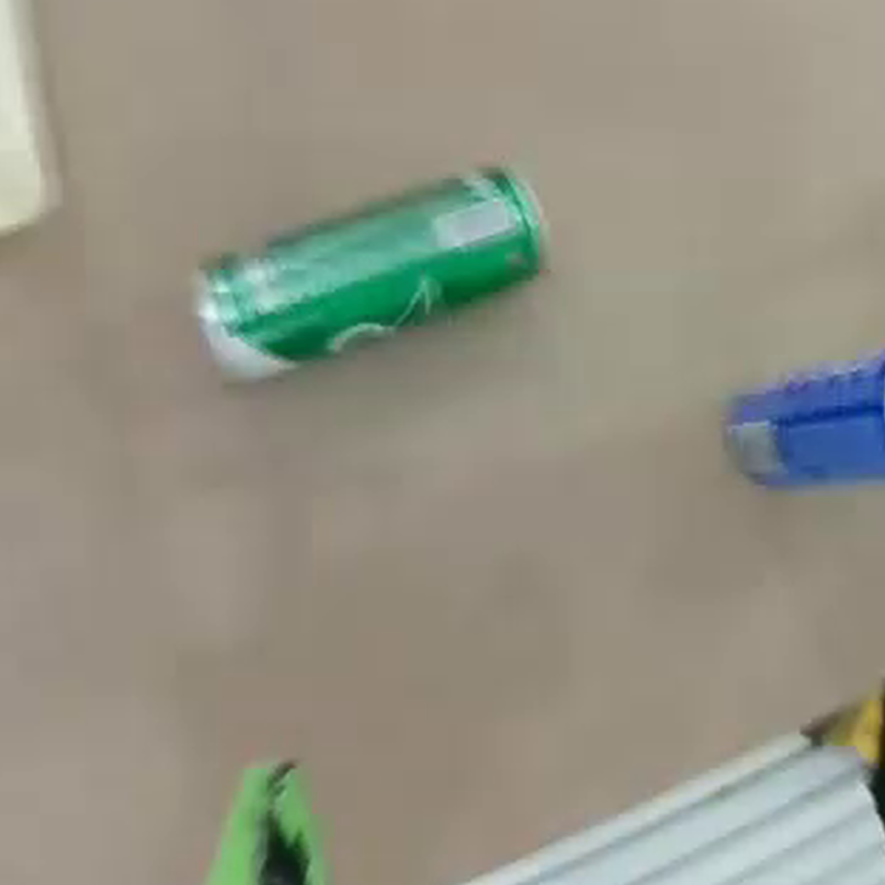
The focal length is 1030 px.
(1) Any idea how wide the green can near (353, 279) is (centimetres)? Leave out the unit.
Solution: 4.9
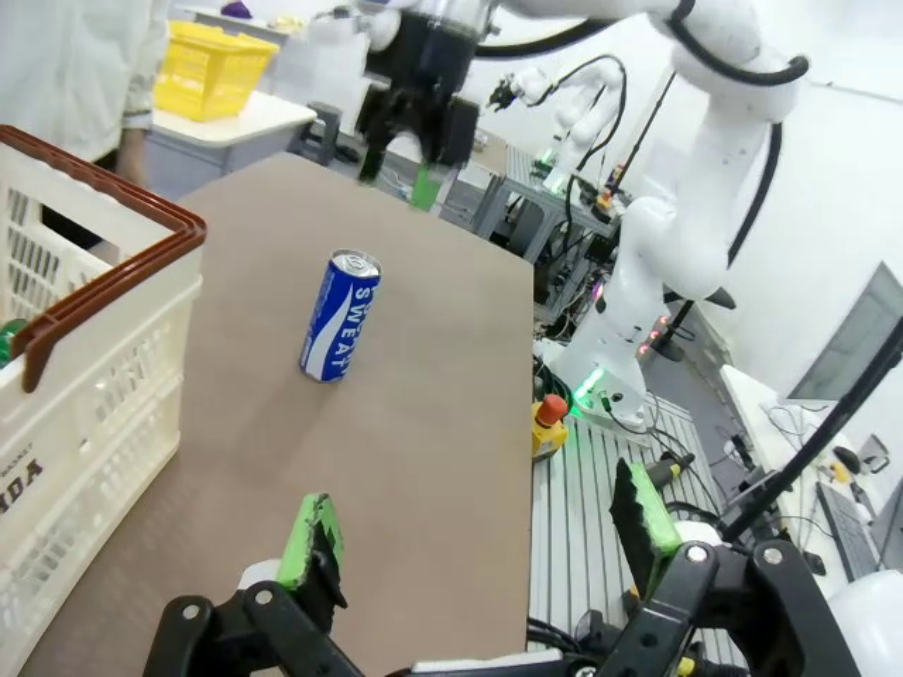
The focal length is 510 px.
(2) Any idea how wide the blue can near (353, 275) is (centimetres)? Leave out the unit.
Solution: 4.9
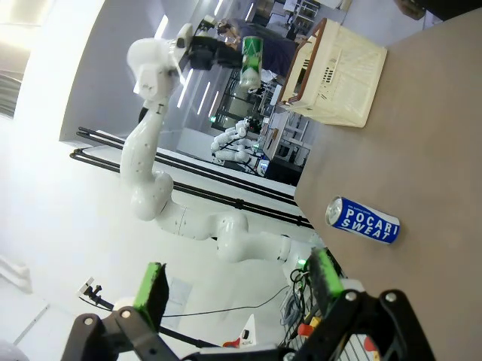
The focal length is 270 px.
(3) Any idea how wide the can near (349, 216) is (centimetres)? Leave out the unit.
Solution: 4.9
